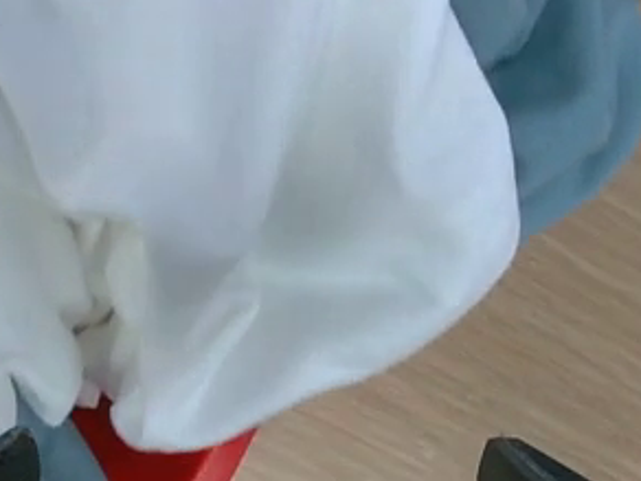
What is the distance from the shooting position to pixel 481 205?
19.3 centimetres

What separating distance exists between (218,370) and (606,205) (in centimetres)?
26.1

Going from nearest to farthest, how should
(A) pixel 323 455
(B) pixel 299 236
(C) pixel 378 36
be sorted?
(C) pixel 378 36 < (B) pixel 299 236 < (A) pixel 323 455

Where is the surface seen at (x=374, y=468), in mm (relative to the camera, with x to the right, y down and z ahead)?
(24, 104, 385)

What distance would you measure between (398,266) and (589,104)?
0.061 m

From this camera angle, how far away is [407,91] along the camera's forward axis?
0.176 metres

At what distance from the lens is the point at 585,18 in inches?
8.24

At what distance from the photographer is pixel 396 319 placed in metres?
0.206

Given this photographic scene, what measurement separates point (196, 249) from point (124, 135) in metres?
0.031

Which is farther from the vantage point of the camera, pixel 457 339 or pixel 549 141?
pixel 457 339

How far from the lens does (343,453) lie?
0.383m

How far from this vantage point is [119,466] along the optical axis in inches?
11.37

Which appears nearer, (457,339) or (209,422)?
(209,422)

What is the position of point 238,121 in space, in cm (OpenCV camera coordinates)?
(-1.7, -2.4, 18.2)

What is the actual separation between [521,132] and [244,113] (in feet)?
0.222

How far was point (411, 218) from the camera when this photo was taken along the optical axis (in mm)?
193

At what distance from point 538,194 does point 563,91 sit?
30 millimetres

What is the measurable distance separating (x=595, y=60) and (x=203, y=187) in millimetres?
98

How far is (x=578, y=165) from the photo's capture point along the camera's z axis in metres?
0.238

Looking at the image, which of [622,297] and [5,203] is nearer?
[5,203]

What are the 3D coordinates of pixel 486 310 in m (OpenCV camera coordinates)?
(0.076, 0.033, 0.401)

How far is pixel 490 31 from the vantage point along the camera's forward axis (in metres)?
0.194

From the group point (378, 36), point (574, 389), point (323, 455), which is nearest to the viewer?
point (378, 36)
